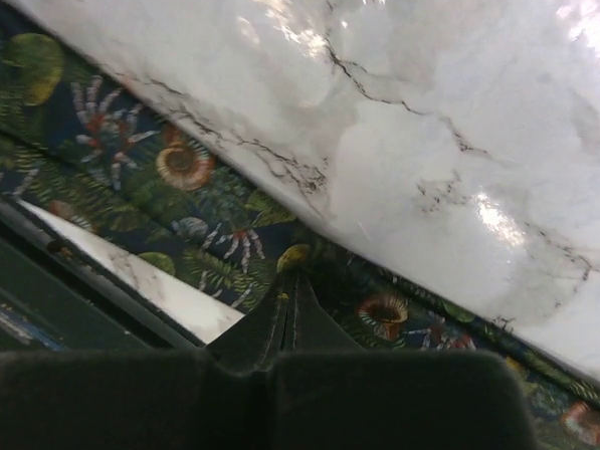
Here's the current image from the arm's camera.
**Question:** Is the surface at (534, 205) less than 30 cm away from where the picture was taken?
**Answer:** Yes

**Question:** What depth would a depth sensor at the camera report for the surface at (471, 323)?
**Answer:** Around 14.7 cm

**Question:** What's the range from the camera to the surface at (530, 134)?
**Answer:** Around 10.5 cm

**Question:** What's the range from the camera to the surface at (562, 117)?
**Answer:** Around 10.1 cm

